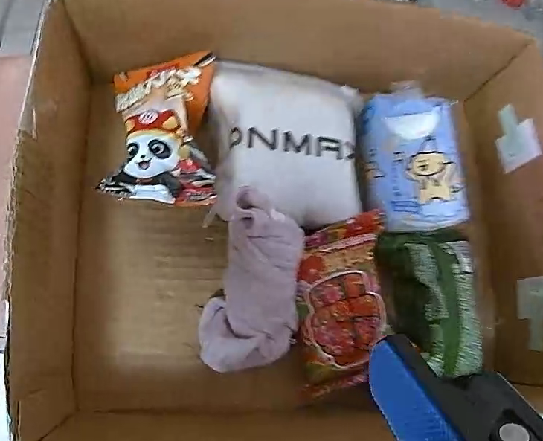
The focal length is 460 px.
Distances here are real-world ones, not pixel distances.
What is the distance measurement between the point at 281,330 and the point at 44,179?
0.521 feet

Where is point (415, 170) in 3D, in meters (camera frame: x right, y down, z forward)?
(0.100, -0.033, 0.304)

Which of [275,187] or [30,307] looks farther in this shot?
[275,187]

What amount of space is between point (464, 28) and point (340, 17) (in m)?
0.090

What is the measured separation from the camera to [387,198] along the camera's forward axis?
0.298m

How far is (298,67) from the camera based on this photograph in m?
0.309

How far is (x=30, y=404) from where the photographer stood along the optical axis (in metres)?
0.182

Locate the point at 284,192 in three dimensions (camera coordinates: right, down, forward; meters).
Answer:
(0.008, -0.016, 0.269)

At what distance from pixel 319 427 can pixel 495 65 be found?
284 millimetres

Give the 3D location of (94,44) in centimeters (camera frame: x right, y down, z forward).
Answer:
(-11.1, -11.4, 26.4)

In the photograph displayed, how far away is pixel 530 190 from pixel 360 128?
0.448ft

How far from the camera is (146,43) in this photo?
270mm

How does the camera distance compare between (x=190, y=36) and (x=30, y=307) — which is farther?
(x=190, y=36)

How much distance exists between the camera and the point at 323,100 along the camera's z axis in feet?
0.952

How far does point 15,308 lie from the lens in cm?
17.7

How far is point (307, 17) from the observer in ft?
0.851

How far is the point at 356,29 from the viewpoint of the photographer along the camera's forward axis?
273 millimetres

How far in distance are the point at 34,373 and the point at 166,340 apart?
0.325 ft

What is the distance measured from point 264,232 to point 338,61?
137mm

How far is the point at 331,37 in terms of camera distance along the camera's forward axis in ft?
0.919

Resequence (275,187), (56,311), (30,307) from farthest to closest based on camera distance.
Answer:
(275,187)
(56,311)
(30,307)

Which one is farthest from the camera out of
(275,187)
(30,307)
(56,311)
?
(275,187)
